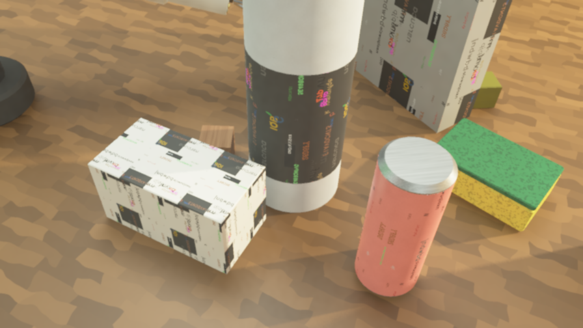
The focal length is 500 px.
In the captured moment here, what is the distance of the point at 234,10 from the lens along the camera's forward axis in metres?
0.733

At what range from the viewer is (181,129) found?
0.544m

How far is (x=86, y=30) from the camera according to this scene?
68.2 cm

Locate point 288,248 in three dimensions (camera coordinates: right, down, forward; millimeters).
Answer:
(-3, 75, 438)

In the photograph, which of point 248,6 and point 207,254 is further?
point 207,254

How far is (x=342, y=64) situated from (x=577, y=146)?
1.095 feet

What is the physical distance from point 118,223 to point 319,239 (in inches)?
7.21

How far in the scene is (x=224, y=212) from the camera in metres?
0.375

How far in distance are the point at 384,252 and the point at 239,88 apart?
310 millimetres

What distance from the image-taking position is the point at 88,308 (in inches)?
15.43

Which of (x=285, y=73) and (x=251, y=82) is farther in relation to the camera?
(x=251, y=82)

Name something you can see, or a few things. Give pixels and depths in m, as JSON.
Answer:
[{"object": "sponge", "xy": [499, 173], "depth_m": 0.460}, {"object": "can", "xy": [403, 213], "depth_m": 0.330}, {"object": "box", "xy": [181, 192], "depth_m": 0.387}]

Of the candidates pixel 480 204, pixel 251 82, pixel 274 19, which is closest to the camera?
pixel 274 19

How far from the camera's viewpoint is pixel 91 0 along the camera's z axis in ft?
2.426

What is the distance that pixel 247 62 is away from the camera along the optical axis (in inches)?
15.03

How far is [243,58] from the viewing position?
646mm

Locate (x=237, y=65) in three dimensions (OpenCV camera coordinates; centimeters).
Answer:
(-6.9, -12.6, 63.4)

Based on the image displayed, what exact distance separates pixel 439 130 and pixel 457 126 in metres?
0.046
